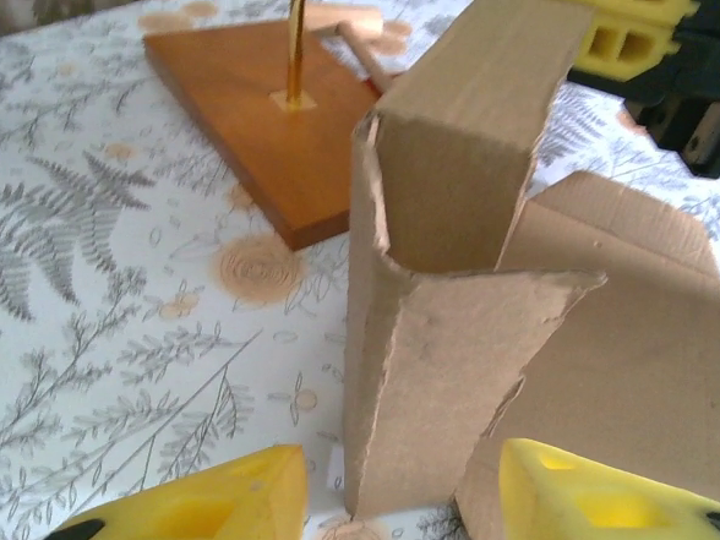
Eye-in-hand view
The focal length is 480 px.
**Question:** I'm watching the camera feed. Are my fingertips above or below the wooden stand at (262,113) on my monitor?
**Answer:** Below.

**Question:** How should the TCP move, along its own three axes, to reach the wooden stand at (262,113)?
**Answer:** 8.6 cm left, 4.2 cm up and 25.0 cm forward.

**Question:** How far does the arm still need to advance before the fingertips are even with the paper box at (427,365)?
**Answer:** About 1.9 cm.

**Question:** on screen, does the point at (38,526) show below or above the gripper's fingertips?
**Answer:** Below.

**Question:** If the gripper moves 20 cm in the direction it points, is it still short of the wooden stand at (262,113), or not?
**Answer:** Yes.

